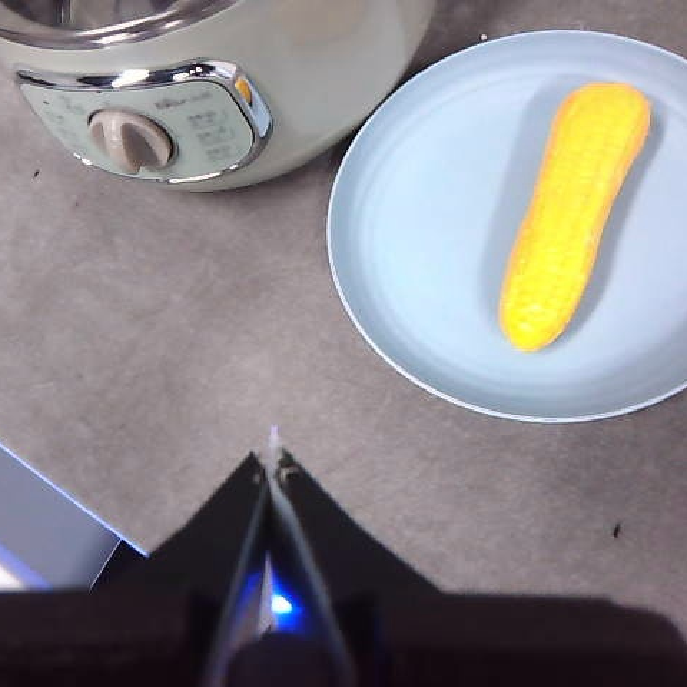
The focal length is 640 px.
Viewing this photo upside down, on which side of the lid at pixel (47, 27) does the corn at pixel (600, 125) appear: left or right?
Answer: Left
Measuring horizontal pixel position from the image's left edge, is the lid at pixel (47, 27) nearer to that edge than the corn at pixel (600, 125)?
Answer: Yes
